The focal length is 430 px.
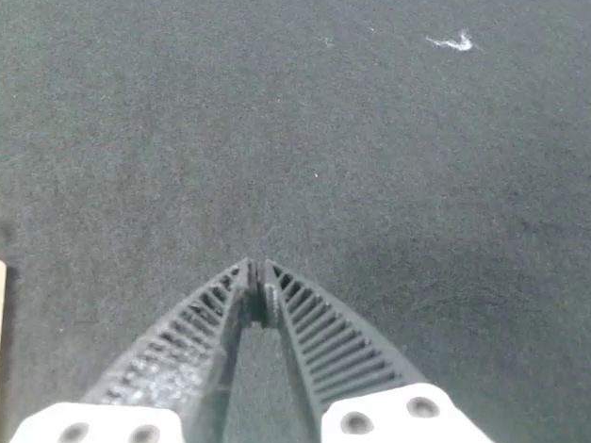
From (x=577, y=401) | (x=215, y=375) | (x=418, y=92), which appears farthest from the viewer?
(x=418, y=92)

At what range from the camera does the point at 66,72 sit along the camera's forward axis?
24.0cm

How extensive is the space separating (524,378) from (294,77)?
17.6 centimetres

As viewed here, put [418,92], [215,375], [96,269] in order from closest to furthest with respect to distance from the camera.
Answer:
[215,375] < [96,269] < [418,92]

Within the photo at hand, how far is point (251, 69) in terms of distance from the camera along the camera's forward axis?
0.768 ft

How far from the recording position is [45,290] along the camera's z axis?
0.193 meters

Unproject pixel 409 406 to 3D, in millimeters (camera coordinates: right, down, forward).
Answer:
(21, 34, 80)

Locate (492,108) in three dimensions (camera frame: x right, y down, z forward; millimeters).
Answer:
(99, -56, 216)

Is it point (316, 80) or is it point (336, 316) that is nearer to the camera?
point (336, 316)

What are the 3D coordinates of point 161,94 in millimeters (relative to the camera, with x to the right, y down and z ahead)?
(-72, -69, 231)

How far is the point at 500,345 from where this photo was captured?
0.572 ft

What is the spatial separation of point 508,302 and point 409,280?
0.133ft

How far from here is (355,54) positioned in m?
0.234

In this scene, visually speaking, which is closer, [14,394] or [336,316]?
[336,316]

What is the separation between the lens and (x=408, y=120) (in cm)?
21.6

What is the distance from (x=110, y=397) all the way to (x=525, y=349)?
0.516 feet

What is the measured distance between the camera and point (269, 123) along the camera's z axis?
0.723 feet

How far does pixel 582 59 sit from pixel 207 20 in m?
0.205

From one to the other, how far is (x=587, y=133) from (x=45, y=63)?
29.0 centimetres

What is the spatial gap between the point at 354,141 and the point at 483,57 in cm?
8.6

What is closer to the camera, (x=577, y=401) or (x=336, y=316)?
(x=336, y=316)

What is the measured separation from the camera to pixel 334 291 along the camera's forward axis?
18.5 centimetres

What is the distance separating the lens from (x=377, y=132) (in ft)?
0.703
